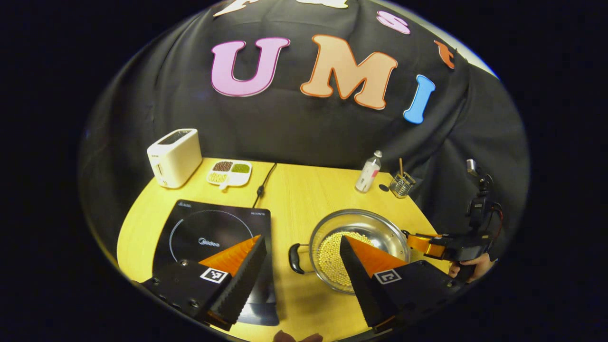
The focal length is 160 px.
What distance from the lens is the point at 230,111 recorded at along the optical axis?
477 millimetres

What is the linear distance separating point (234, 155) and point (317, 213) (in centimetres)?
44.1

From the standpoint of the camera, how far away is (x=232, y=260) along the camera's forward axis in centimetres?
8.9

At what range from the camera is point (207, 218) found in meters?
0.28

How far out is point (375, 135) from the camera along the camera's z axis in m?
0.59

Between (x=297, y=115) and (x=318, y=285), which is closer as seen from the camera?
(x=318, y=285)

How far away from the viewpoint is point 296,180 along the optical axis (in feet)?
1.86

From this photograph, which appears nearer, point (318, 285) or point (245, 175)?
point (318, 285)

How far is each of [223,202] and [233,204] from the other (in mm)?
36

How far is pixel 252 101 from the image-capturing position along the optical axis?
0.46 m

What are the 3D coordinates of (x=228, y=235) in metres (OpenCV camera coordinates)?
(-0.160, 0.147, 0.264)

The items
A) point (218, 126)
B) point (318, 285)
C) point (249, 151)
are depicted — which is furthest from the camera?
point (249, 151)

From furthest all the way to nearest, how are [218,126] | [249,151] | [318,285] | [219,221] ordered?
1. [249,151]
2. [218,126]
3. [219,221]
4. [318,285]

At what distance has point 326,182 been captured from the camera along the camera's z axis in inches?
23.23

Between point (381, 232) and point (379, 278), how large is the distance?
344 millimetres

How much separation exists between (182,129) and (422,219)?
1.09 metres

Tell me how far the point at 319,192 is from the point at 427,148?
706 mm

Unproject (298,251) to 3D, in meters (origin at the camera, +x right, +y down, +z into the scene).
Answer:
(-0.016, 0.208, 0.314)

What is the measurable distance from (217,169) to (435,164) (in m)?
1.19

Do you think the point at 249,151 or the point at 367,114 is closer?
the point at 367,114

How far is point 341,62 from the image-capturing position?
0.37m

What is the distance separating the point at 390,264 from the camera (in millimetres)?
80

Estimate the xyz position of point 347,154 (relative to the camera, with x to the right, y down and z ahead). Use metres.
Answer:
(0.191, -0.098, 0.654)
